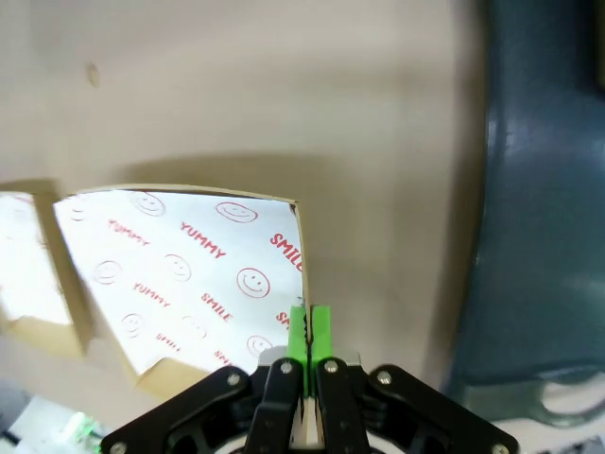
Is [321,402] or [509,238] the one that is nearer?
[321,402]

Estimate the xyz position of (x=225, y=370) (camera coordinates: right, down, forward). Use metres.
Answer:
(-0.024, 0.042, 0.098)

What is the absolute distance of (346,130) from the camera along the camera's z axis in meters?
0.170

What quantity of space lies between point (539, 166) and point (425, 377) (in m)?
0.162

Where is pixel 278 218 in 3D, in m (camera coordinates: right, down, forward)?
(-0.010, -0.006, 0.136)

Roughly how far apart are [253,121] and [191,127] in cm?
3.7

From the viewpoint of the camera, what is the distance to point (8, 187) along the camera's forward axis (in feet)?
0.703

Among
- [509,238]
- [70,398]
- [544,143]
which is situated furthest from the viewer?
[70,398]

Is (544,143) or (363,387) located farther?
(544,143)

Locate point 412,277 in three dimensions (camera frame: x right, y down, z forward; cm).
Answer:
(6.5, 2.6, 19.6)

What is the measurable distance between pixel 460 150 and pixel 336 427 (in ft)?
0.491

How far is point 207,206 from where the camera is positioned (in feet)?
0.460

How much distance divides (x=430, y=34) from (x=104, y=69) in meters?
0.190

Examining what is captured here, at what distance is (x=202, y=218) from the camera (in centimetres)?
14.5

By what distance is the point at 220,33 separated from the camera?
15.8cm

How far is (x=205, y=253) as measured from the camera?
15.6 cm

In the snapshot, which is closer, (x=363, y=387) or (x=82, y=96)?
(x=363, y=387)

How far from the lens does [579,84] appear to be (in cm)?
13.4

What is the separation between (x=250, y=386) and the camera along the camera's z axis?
96 millimetres

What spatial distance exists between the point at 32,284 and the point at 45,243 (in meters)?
0.097

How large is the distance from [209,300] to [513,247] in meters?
0.174

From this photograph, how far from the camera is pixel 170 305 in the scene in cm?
18.3

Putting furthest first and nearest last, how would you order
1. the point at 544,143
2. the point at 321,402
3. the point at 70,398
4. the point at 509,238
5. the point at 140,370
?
1. the point at 70,398
2. the point at 140,370
3. the point at 509,238
4. the point at 544,143
5. the point at 321,402
